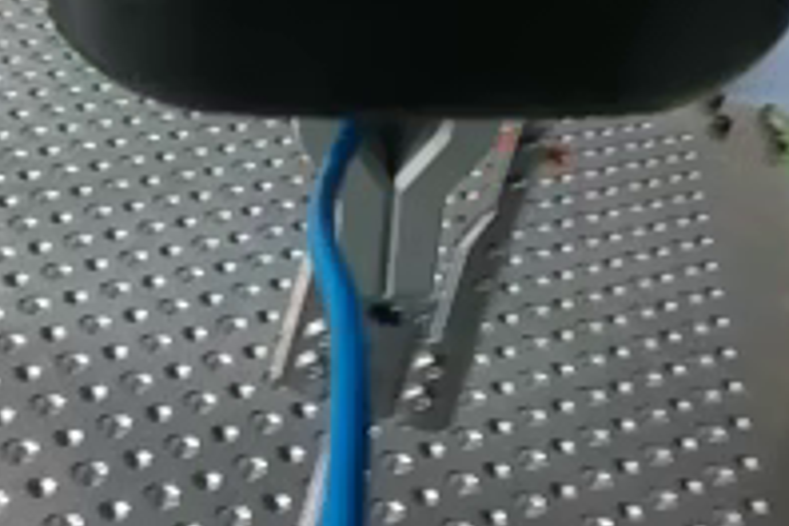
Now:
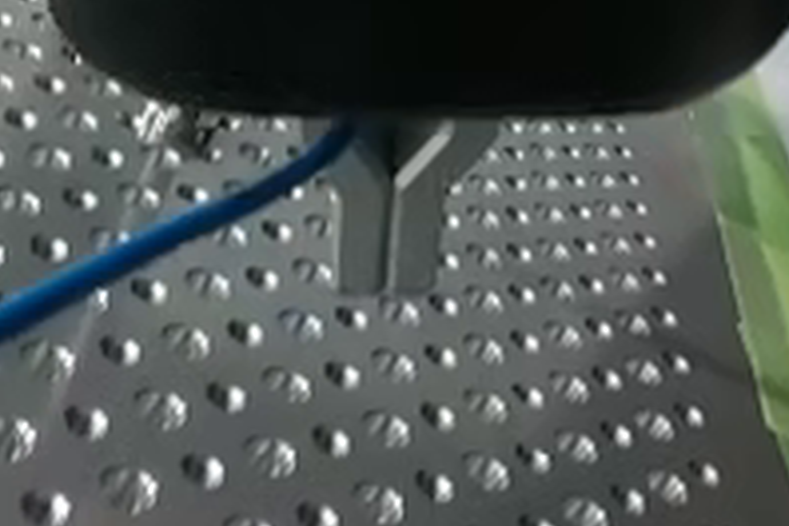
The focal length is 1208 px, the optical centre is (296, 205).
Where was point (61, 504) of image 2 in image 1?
out of view
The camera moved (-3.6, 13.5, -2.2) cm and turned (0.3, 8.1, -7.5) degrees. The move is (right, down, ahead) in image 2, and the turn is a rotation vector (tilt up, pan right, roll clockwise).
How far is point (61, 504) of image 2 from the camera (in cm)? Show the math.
Same point in image 1: out of view, so can't triangulate
Depth ≈ 17.4 cm
